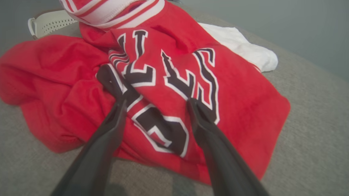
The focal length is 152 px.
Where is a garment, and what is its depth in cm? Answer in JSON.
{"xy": [234, 103], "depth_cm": 11.6}
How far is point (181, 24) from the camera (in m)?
0.16
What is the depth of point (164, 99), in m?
0.09
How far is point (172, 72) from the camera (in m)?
0.10
